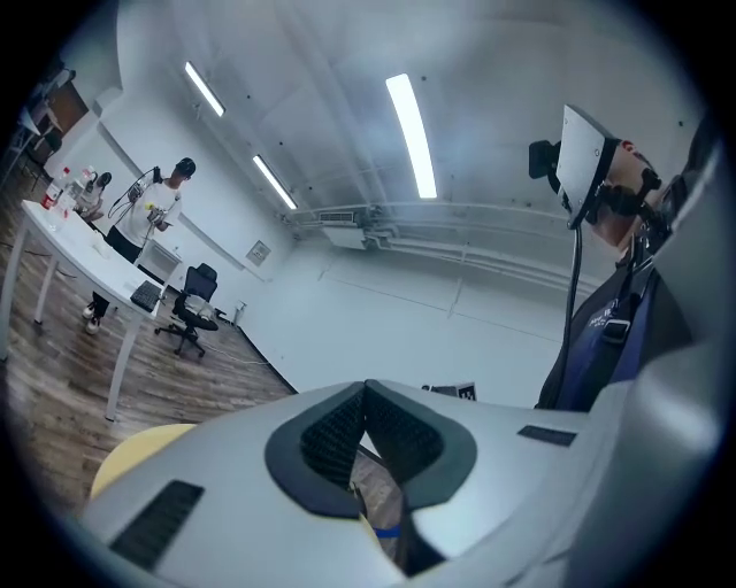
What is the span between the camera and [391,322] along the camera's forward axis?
117.09 inches

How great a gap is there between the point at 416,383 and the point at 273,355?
312.7 cm

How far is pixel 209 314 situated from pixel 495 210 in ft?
16.150

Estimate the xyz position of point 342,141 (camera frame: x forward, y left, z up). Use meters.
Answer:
(2.238, 0.465, 2.403)

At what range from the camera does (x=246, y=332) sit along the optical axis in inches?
166.02

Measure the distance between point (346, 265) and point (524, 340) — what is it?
148.12 inches

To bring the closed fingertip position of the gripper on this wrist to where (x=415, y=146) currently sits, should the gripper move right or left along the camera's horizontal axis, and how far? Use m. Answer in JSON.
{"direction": "right", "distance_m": 0.453}

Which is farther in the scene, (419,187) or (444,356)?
(444,356)

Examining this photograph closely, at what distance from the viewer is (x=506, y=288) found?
248.7cm

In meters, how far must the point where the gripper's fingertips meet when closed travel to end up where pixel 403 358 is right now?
2.720

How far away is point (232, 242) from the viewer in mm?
3910

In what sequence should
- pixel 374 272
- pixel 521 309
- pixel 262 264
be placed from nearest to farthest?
pixel 521 309 < pixel 374 272 < pixel 262 264

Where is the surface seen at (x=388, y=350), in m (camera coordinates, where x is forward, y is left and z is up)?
(2.737, -0.275, -0.970)

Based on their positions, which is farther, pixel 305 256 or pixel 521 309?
pixel 305 256

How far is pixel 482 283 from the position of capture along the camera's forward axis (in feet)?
8.858

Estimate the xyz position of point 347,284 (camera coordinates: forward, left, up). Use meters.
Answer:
(3.769, 0.514, 0.166)

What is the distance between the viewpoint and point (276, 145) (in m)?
2.780

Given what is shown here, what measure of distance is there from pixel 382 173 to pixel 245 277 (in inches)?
181.32

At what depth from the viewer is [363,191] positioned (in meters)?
3.043

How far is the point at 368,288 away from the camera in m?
3.505

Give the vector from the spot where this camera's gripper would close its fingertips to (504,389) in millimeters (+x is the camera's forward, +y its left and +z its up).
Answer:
(1737, -1818, -1301)

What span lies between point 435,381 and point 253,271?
538.6cm

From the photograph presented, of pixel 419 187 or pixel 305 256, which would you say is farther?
pixel 305 256

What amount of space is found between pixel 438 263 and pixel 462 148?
6.598 feet

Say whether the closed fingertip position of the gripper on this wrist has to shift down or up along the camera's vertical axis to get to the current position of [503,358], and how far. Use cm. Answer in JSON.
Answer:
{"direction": "down", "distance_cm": 91.4}

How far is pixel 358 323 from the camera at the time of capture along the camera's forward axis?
3.188 metres

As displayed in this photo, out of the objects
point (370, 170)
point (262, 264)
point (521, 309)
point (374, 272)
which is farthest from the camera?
point (262, 264)
